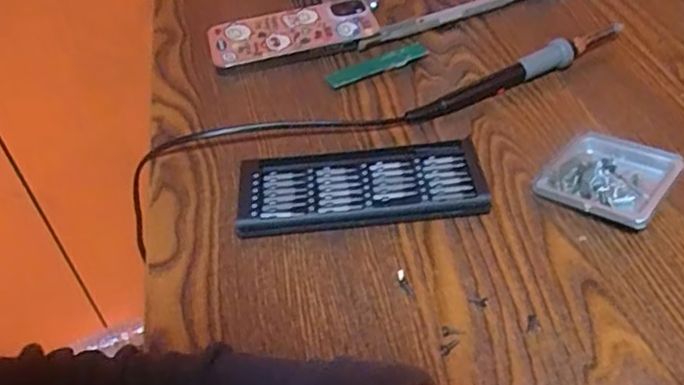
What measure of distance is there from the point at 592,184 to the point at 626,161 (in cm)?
3.2

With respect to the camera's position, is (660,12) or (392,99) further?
(660,12)

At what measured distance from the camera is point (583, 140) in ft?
1.31

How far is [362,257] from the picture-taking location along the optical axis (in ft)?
1.19

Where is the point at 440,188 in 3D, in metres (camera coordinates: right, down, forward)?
(0.061, -0.003, 0.379)

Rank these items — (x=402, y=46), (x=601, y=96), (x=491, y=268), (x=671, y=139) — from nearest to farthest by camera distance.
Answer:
1. (x=491, y=268)
2. (x=671, y=139)
3. (x=601, y=96)
4. (x=402, y=46)

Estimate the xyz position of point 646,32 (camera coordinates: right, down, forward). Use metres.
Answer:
(0.246, -0.129, 0.493)

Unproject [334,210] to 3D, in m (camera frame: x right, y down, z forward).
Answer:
(-0.005, 0.011, 0.381)

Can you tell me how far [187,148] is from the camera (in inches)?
17.83

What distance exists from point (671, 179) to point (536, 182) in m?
0.08

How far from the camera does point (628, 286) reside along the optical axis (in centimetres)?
33.3

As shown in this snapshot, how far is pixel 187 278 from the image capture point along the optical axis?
366 mm

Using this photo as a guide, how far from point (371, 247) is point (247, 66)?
227 millimetres

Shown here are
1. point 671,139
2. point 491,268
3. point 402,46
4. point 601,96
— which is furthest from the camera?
point 402,46

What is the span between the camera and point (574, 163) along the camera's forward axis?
388mm

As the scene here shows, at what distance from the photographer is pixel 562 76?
47.2 centimetres

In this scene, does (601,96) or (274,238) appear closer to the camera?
(274,238)

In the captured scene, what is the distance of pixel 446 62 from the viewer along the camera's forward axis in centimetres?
49.1

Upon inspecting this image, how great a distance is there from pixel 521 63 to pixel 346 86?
13.3cm

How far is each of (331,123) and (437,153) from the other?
0.09 m

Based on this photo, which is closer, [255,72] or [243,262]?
[243,262]

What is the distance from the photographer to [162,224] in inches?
15.79

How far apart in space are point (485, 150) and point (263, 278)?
17.0cm
